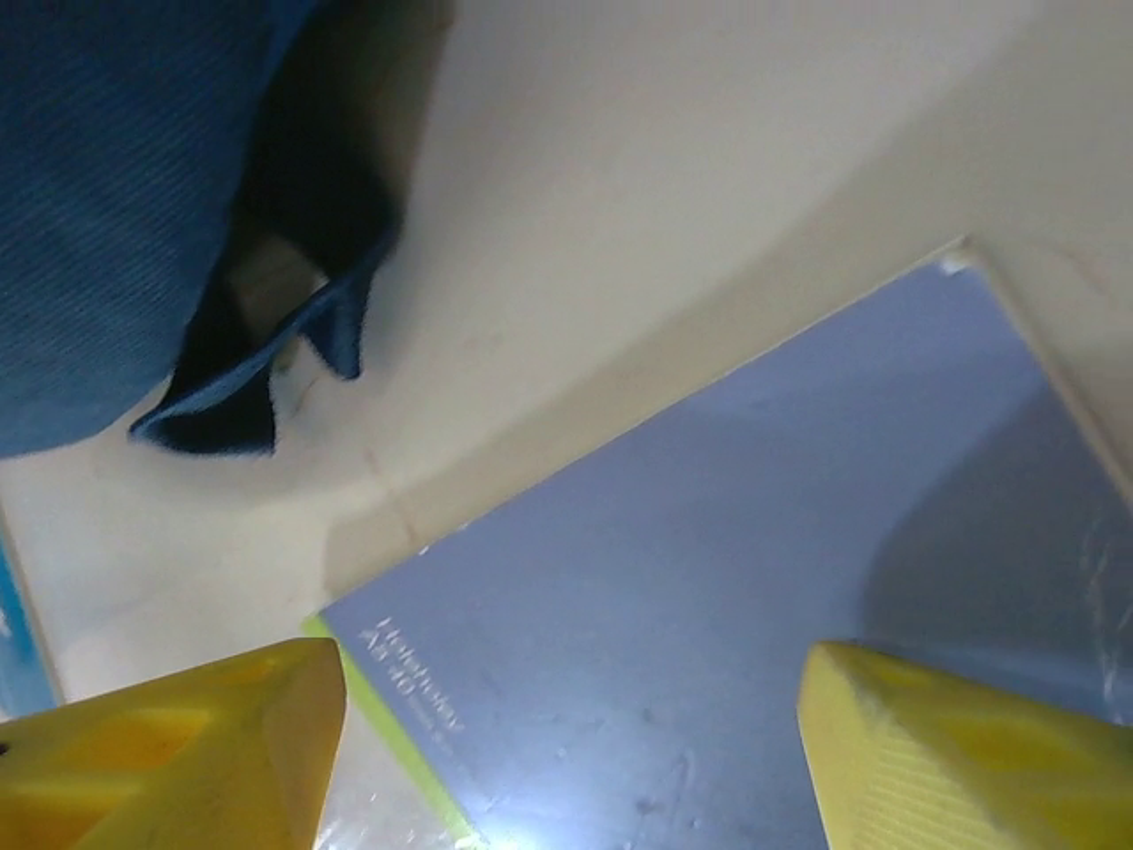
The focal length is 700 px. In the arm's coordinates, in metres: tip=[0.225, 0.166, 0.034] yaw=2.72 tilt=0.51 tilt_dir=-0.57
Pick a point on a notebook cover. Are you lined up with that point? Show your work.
Notebook cover: pixel (709, 585)
Spot straight below the gripper: (633, 595)
Gap right in the picture ≈ 0.012 m
Gap up in the picture ≈ 0.005 m
Picture right, in the arm's axes = (cos(yaw), sin(yaw)) = (cos(2.72), sin(2.72)) = (-0.912, 0.409)
Picture up, in the arm's axes = (-sin(yaw), cos(yaw)) = (-0.409, -0.912)
Move = gap right × picture right + gap up × picture up = 0.012 × (-0.912, 0.409) + 0.005 × (-0.409, -0.912) = (-0.013, 0.000) m
Target = tip + move = (0.225, 0.166) + (-0.013, 0.000) = (0.212, 0.166) m
Distance to move = √((-0.013)² + 0.000²) = 0.013 m
Lined up (within 0.02 m)? 0.013 < 0.02, so yes
